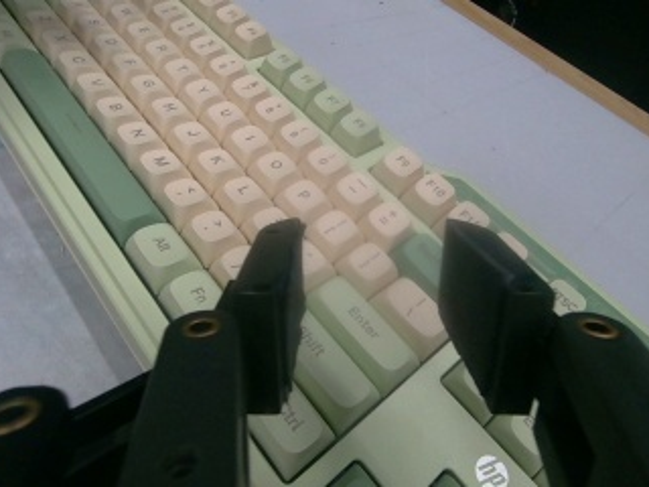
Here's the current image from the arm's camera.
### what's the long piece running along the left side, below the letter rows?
It's the keyboard's space bar.

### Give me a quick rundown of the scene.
A green and cream HP keyboard lies at an angle on a light grey surface. Two black gripper fingers reach in from the bottom of the frame, over the Enter and Shift area. The top right corner is dark, past the wood-toned edge of the surface.

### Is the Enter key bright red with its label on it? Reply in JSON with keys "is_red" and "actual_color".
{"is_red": false, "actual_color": "light green"}

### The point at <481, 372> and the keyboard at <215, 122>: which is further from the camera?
The more distant is the keyboard at <215, 122>.

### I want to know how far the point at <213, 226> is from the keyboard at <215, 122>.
It comes to 0.058 metres.

